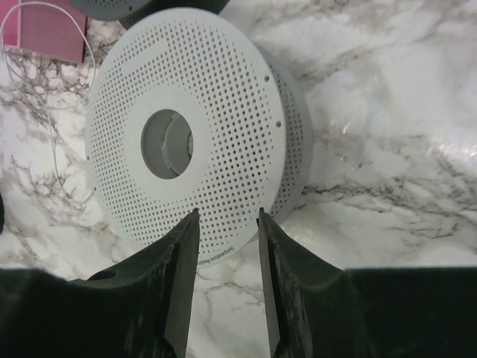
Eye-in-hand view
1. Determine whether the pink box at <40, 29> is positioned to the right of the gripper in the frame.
Nope.
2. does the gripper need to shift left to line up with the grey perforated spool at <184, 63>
Yep.
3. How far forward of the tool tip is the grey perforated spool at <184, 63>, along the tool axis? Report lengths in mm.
124 mm.
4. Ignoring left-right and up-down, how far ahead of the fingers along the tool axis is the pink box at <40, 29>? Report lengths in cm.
24.9 cm.
